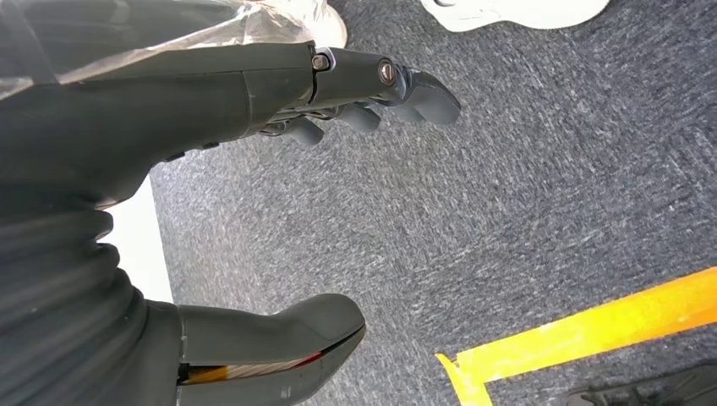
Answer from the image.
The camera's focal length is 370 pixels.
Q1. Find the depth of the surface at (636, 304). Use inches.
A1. Around 20.4 inches.

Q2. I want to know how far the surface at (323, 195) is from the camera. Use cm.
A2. Its depth is about 95.2 centimeters.

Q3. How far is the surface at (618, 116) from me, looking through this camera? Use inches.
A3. Maybe 21.1 inches.

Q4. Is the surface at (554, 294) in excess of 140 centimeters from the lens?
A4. no

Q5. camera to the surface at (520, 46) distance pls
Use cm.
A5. I'd say 62.9 centimeters.

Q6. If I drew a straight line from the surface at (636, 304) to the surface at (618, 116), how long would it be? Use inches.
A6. It comes to 10.8 inches.

